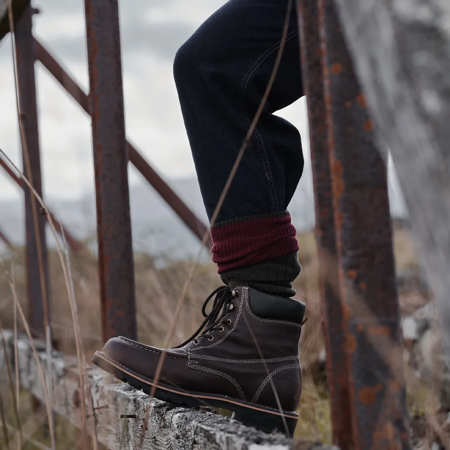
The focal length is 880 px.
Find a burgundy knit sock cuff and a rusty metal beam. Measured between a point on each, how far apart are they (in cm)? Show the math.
Burgundy knit sock cuff: at (252, 240), depth ≈ 123.3 cm
Rusty metal beam: at (132, 150), depth ≈ 209.4 cm
Difference across the image ≈ 32.7 cm
Depth difference = 209.4 - 123.3 = 86.1 cm
Straight-line distance = √(difference across the image² + depth difference²) = √(32.7² + 86.1²) = 92.1 cm
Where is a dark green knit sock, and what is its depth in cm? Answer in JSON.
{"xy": [268, 275], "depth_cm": 125.5}
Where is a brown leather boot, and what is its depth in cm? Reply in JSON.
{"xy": [225, 359], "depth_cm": 124.7}
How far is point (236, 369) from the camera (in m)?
1.245
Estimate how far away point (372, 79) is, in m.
0.688
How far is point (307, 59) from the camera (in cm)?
87.0
